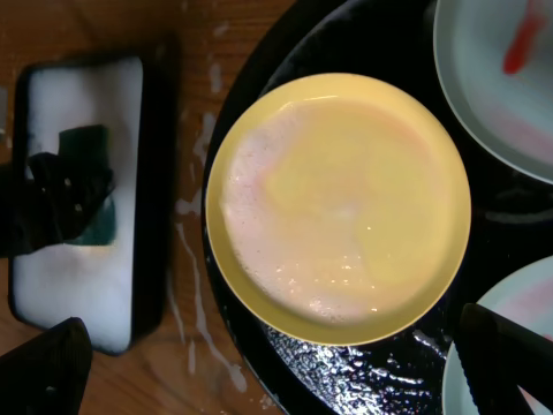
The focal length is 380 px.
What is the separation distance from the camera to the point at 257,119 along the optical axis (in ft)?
0.93

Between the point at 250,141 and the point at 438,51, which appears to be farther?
the point at 250,141

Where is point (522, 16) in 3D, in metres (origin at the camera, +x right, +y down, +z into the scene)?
(0.136, -0.105, 0.209)

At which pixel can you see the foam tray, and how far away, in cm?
[82,287], 35.1 cm

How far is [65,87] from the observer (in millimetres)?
370

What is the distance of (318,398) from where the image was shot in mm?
276

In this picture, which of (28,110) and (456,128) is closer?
(456,128)

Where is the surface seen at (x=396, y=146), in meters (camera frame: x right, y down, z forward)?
(0.079, -0.040, 0.248)

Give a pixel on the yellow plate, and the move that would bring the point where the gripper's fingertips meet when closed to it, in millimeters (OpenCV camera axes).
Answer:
(341,208), offset (50, -34, 172)

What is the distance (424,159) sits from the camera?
0.785 ft

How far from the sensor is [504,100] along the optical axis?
217mm

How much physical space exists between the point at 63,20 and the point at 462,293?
472 mm

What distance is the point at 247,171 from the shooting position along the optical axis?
294 mm

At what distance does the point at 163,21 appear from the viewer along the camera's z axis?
343 mm

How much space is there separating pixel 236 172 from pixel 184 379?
0.649ft

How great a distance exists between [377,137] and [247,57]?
0.13 meters

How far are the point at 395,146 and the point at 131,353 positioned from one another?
313 millimetres

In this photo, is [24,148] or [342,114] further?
[24,148]

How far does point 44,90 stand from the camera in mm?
381
